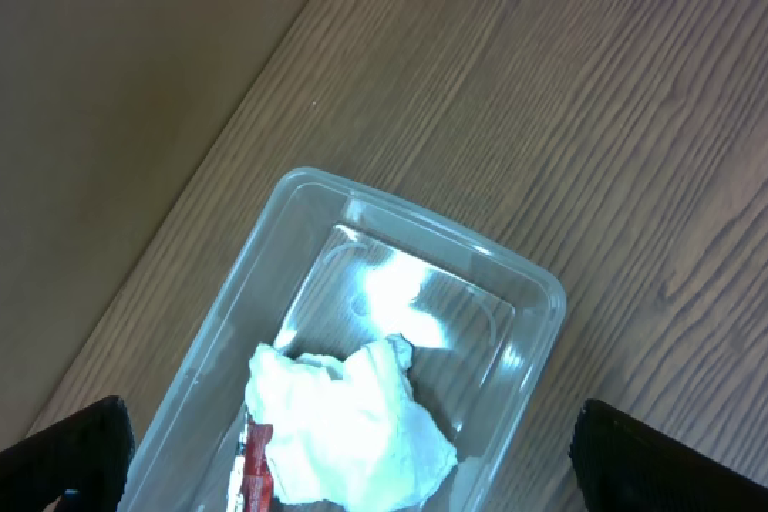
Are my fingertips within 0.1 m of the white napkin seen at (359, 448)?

no

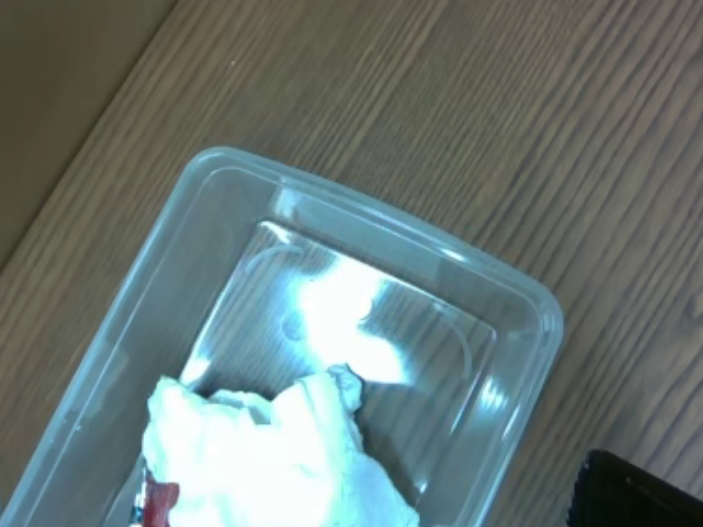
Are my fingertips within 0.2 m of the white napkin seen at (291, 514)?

no

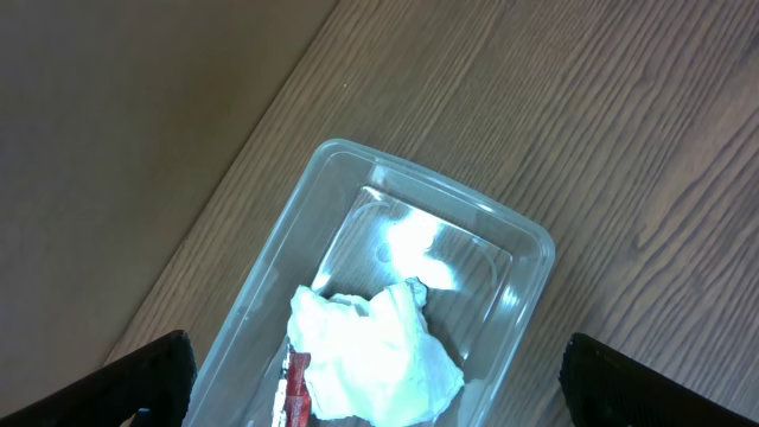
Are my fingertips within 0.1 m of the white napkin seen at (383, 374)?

no

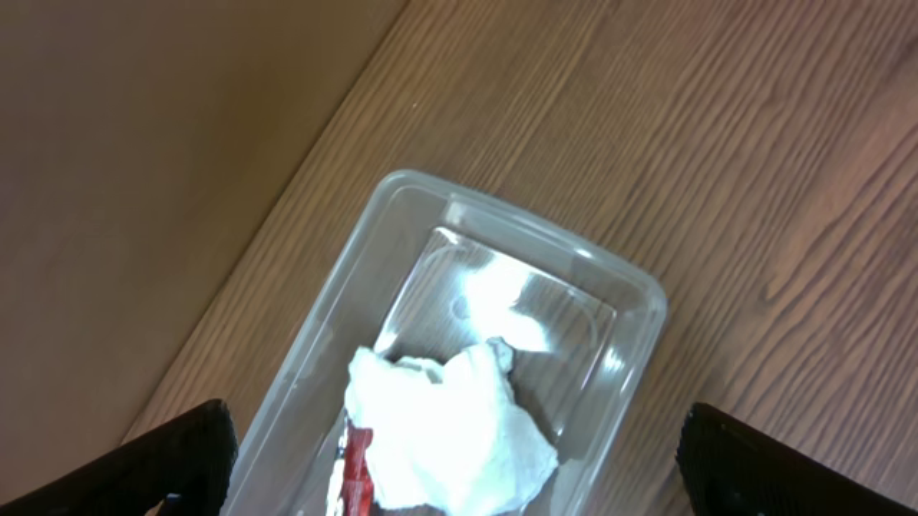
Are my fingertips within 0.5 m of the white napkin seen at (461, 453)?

yes

